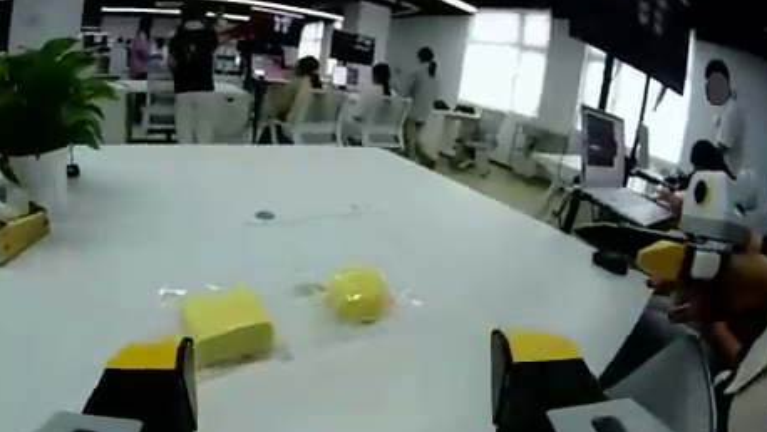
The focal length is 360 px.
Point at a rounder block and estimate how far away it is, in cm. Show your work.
Pixel: (359, 292)
Edges: (324, 295), (389, 295)
Apparent size = 389 - 324 = 65 px
True size ~ 8.5 cm
Depth = focal length * true size / apparent size = 360 * 8.5 / 65 = 47.1 cm
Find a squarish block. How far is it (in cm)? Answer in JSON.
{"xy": [228, 322], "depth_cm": 32.9}
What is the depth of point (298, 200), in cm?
80.2
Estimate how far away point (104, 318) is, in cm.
32.6
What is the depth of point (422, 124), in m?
3.995
